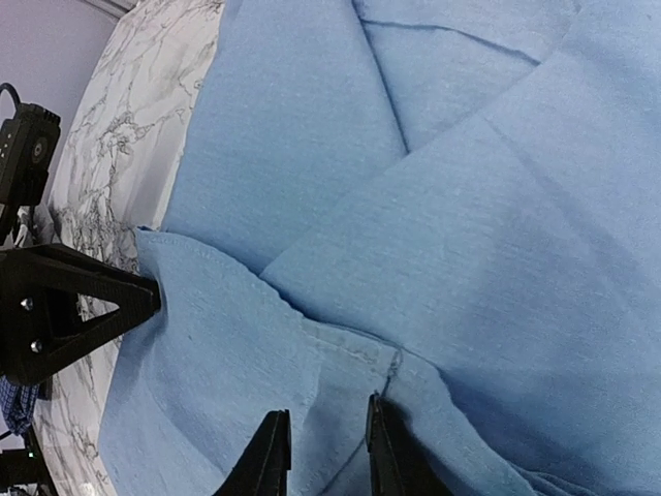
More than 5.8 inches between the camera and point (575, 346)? No
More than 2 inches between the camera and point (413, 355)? Yes
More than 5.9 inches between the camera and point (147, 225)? Yes
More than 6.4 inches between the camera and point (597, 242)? No
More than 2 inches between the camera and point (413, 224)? Yes
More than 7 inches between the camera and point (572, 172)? No
